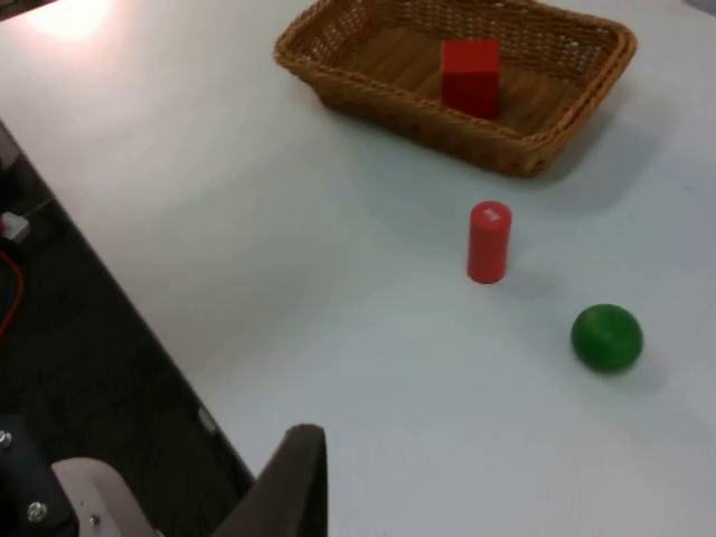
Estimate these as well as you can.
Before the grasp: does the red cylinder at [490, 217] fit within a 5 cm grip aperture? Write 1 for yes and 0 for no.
1
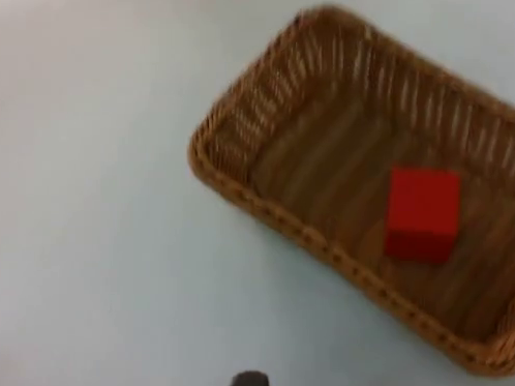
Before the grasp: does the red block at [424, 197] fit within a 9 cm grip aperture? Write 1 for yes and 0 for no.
1
